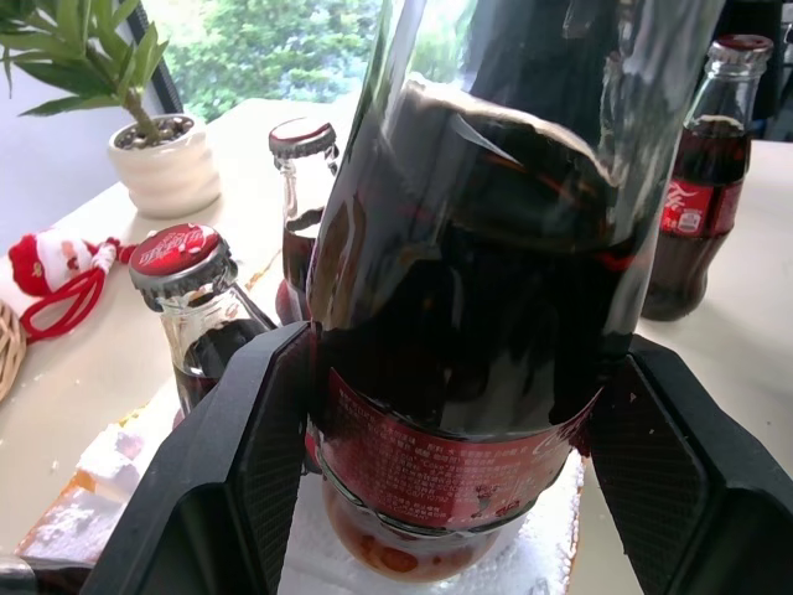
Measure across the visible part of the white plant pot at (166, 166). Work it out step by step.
Real span ≈ 9.4 cm
Edge pixels: (121, 180), (211, 154)
Span in pixels = √((211 - 121)² + (180 - 154)²) = 94 px
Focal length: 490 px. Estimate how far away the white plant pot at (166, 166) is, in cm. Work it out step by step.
Distance = focal length × real span / span in pixels = 490 × 9.4 / 94 = 49.0 cm
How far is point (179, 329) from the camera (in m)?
0.17
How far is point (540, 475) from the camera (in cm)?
8.5
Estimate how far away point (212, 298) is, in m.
0.16
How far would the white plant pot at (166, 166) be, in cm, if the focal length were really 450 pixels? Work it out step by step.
Distance = focal length × real span / span in pixels = 450 × 9.4 / 94 = 45.0 cm
